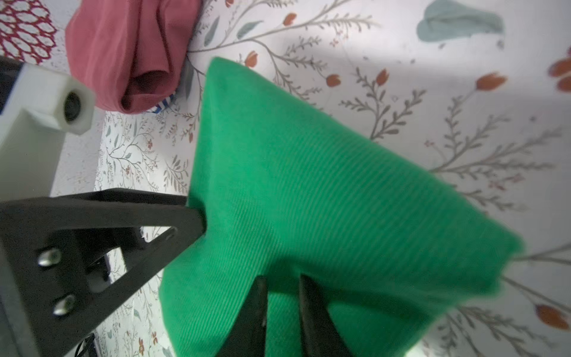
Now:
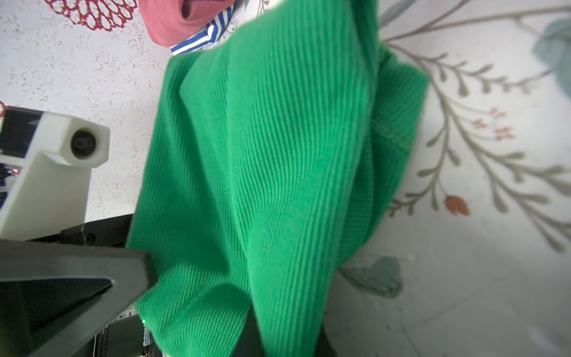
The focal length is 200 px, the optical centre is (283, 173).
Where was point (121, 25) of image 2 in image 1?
[36, 64]
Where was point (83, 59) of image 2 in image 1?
out of view
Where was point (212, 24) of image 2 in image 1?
[155, 104]
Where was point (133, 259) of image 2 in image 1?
moved
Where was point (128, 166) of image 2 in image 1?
hidden
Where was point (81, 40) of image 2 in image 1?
out of view
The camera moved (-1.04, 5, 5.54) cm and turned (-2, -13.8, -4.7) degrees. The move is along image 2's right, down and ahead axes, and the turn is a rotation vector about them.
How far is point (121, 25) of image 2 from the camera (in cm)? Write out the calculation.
Same point in image 1: (36, 64)
Lens distortion: small, but non-square pixels can throw off triangulation
Estimated depth ≈ 43.3 cm
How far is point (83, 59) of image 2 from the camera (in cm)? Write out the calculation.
Same point in image 1: out of view, so can't triangulate
Estimated depth ≈ 42.0 cm
